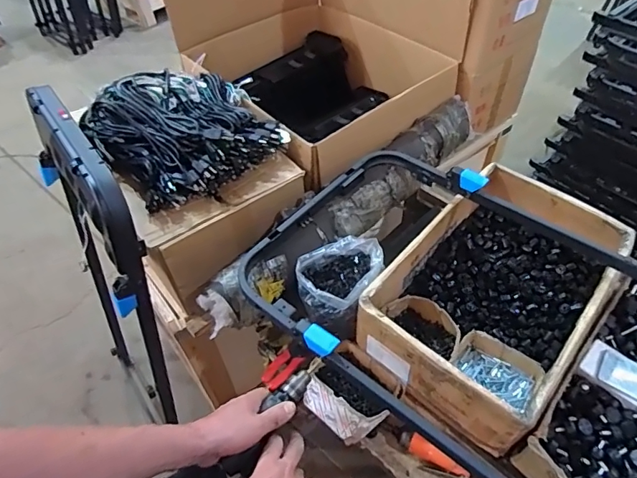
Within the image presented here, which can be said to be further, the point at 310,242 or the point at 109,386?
the point at 109,386

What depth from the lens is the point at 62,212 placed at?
2.276 meters

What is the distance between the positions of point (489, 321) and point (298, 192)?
50.0 centimetres

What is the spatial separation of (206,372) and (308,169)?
60.6 cm

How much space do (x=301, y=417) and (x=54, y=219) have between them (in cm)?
153.9

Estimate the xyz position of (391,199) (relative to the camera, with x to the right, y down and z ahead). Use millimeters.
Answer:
(170, -93, 1042)

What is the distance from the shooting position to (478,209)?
1116mm

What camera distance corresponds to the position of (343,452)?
1501mm

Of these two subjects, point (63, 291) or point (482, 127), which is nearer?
point (482, 127)

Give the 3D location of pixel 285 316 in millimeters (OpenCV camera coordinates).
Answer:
(-55, 132, 778)

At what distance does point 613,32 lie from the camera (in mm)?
1376

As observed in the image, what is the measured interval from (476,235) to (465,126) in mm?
349

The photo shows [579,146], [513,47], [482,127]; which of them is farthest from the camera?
[579,146]

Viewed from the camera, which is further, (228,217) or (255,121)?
(255,121)

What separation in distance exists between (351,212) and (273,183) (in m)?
0.179

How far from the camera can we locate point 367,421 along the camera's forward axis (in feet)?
2.673

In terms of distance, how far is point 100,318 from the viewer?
1.845m

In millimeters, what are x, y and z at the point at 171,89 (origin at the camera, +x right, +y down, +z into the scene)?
(-340, -348, 1079)

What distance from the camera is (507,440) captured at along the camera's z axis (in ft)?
2.463

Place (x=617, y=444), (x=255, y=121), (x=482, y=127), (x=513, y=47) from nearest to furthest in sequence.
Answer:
1. (x=617, y=444)
2. (x=255, y=121)
3. (x=513, y=47)
4. (x=482, y=127)

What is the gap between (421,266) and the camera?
102.1cm

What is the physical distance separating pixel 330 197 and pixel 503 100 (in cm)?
80.8

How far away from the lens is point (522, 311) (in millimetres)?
943
